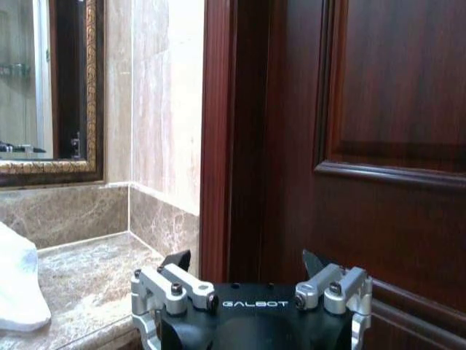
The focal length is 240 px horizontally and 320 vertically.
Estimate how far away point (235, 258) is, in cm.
50.4
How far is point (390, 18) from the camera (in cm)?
37.0
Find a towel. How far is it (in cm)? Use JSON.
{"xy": [19, 285], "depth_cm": 41.0}
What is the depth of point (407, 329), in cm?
36.6
